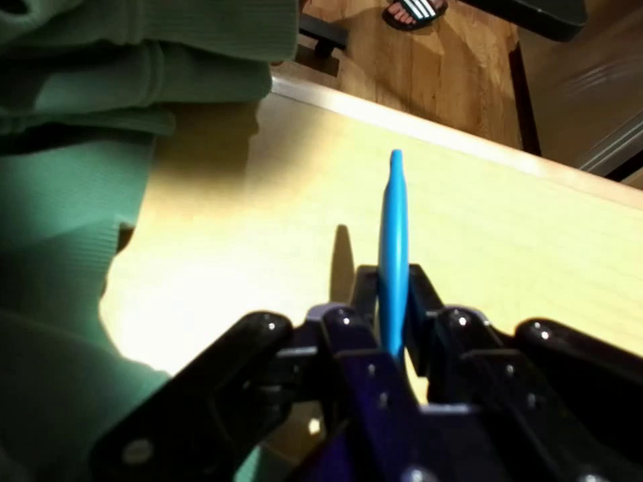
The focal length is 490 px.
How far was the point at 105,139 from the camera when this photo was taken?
0.166 m

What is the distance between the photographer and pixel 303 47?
4.721 ft

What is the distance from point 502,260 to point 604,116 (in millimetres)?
1426

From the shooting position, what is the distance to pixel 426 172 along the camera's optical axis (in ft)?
0.767

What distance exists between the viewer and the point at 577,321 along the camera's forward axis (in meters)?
0.223

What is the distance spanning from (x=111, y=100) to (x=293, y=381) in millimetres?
108

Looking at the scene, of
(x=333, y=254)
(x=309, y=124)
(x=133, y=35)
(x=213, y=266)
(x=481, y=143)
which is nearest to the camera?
(x=133, y=35)

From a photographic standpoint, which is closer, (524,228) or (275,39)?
(275,39)

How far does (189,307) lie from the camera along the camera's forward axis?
16.3 cm

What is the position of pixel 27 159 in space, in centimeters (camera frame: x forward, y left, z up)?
(14.6, 9.0, 2.5)

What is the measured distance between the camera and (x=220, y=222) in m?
0.182

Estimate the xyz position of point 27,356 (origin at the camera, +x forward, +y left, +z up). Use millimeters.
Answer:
(109, 67, -27)

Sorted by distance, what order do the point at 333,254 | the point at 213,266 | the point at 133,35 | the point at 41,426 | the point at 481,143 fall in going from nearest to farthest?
the point at 41,426 → the point at 133,35 → the point at 213,266 → the point at 333,254 → the point at 481,143

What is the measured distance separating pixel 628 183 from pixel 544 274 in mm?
1220

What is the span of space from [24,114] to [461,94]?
5.331ft

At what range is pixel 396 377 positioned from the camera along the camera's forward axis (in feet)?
0.304

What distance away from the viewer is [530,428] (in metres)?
0.080

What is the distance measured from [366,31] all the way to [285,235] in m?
1.550

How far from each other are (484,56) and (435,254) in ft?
5.787

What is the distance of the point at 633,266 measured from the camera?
0.254 meters

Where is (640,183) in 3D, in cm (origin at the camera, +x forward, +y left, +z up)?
(124.6, -77.6, 14.0)

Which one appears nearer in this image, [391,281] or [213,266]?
[391,281]

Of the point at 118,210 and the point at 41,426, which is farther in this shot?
the point at 118,210
